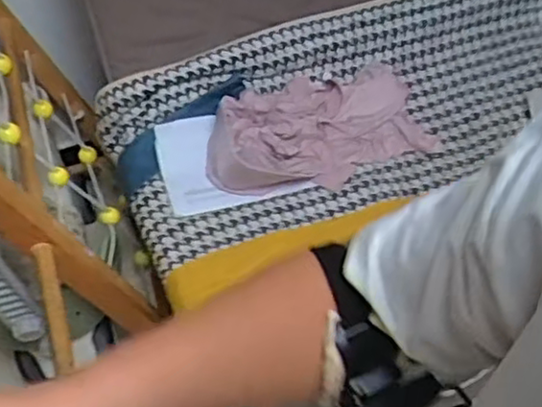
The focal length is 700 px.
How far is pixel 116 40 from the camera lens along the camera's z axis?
138.9 centimetres

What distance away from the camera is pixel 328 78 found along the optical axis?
154.5 centimetres

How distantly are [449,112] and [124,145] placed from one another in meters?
0.69

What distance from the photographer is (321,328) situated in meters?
0.41

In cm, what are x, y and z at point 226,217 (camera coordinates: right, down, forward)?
(-8.4, 2.6, 134.0)

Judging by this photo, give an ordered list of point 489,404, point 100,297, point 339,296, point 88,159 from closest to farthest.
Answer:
point 489,404 < point 339,296 < point 100,297 < point 88,159

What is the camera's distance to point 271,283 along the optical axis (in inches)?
16.22

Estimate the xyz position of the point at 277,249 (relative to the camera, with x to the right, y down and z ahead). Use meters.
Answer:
(0.012, 0.084, 1.295)

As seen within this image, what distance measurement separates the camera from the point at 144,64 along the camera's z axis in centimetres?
145.4

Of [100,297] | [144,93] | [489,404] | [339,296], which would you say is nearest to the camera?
[489,404]

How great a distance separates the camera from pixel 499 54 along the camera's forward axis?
1544 millimetres

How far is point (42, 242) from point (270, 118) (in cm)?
56.5

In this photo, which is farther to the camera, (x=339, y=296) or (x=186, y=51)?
(x=186, y=51)

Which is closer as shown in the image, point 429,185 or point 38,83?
point 429,185

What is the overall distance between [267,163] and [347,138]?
0.619 ft

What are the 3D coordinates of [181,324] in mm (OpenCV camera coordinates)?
(-49, 67, 390)

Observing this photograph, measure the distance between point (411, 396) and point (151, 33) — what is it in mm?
1108

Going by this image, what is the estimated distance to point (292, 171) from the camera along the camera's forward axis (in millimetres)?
1394

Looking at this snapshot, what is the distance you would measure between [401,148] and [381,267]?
108.8 centimetres

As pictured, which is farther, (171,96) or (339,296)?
(171,96)

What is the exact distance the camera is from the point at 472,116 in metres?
1.49

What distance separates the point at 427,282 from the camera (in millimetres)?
363

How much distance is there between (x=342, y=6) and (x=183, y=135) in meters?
0.43
